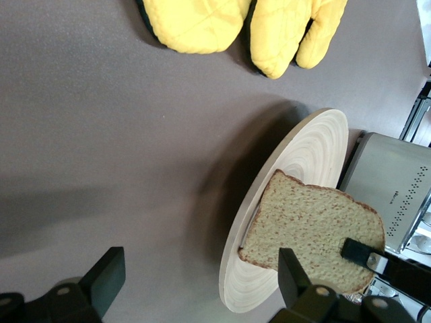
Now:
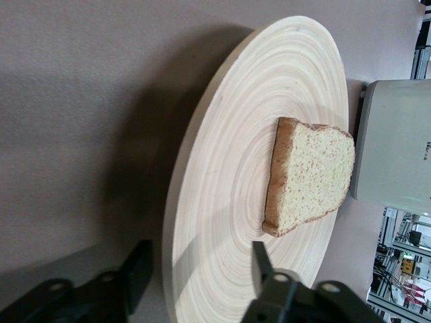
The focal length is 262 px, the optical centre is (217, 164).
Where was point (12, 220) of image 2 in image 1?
[165, 201]
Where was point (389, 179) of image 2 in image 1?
hidden
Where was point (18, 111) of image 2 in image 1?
[184, 149]
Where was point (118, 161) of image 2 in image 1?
[210, 176]
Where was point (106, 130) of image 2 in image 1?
[211, 159]
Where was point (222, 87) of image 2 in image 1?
[281, 153]
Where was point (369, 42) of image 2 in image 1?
[375, 100]
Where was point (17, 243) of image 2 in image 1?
[162, 212]
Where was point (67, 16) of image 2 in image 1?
[216, 103]
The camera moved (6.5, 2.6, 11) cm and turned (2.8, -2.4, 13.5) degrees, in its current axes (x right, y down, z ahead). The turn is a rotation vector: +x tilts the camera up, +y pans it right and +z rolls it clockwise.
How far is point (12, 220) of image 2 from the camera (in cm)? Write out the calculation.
In image 1: (165, 201)
Lens distortion: small
Without the rotation = (165, 201) rotated by (-2.8, 2.4, -13.5) degrees = (187, 224)
Shift in x = 187 - 12 = 175 px
Pixels from centre = 187 - 217 = -30 px
Depth = (focal length * move right - pixels from centre * move ahead) / shift = (262 * 6.5 - (-30) * 11) / 175 = (1703 - (-330)) / 175 = 2033 / 175 = 11.6 cm
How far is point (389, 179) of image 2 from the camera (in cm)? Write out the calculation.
In image 1: hidden, so can't triangulate
Estimated depth: about 48.1 cm
